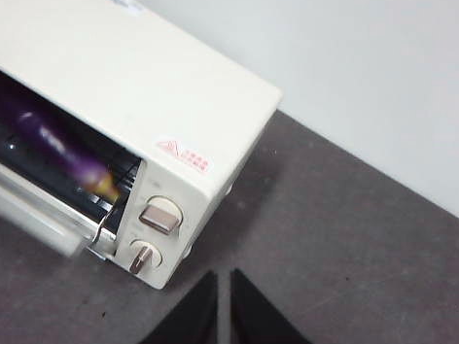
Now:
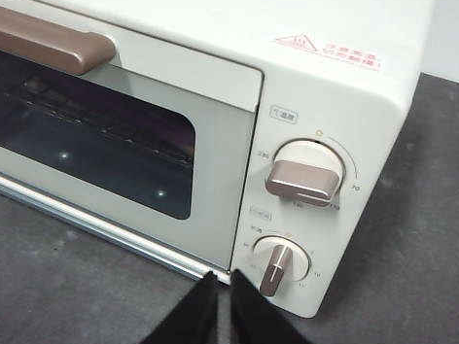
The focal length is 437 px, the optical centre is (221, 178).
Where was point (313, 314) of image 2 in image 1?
[162, 287]
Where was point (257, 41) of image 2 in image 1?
[147, 142]
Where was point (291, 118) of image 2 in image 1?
[158, 186]
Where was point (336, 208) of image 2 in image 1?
[177, 234]
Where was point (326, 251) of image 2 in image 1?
[171, 255]
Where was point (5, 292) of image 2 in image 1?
out of view
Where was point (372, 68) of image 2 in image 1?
[202, 172]
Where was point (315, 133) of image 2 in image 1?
[169, 196]
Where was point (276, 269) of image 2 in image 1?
[140, 260]
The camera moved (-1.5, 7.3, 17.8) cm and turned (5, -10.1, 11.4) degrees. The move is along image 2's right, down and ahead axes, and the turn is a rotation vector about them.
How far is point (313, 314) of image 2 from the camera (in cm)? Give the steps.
Match in image 1: (162, 287)
Lens distortion: small
Corrected for the turn = (162, 287) rotated by (-5, 10.1, -11.4) degrees = (265, 330)
Parallax in x = 265 − 313 = -48 px
Pixels from centre = 265 − 221 = 44 px
Depth = (focal length × move right − pixels from centre × move ahead) / parallax = (437 × (-1.5) − 44 × 17.8) / (-48) = (-655.5 − 783.2) / (-48) = -1438.7 / (-48) = 30.0 cm
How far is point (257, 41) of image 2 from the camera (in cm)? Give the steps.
Match in image 1: (147, 142)
Lens distortion: small
Corrected for the turn = (147, 142) rotated by (-5, 10.1, -11.4) degrees = (223, 188)
Parallax in y = 188 − 41 = 147 px
Pixels from centre = 188 − 178 = 10 px
Depth = (focal length × move down − pixels from centre × move ahead) / parallax = (437 × 7.3 − 10 × 17.8) / 147 = (3190.1 − 178) / 147 = 3012.1 / 147 = 20.5 cm
